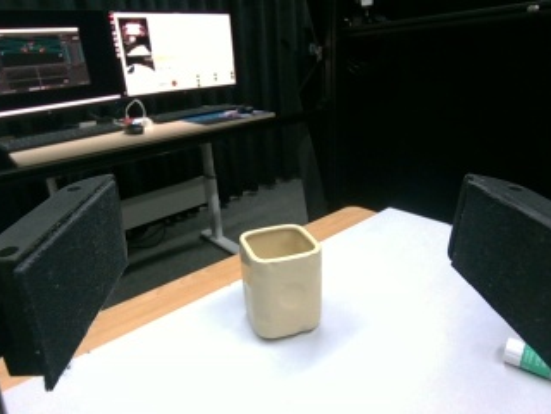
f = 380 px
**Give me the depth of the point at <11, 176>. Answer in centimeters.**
94.1 centimeters

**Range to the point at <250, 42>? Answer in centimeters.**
253.2 centimeters

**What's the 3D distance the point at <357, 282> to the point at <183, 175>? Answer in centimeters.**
195.3 centimeters

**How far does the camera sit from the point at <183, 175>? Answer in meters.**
2.337 meters

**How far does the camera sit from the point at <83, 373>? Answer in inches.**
15.7 inches

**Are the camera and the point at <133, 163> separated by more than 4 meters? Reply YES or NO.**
NO

